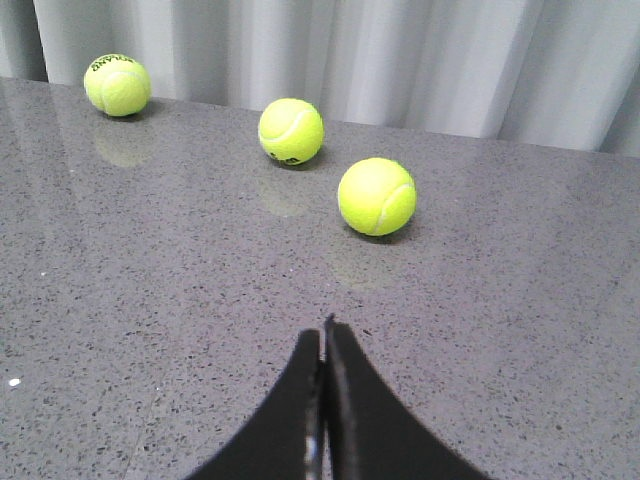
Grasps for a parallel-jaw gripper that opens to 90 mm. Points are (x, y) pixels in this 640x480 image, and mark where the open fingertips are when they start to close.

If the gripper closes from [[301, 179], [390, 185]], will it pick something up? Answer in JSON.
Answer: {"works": false, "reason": "slips"}

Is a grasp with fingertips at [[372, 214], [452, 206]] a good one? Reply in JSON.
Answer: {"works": false, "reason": "finger_hits_object"}

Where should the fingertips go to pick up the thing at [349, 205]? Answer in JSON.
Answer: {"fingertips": [[330, 198], [424, 205]]}

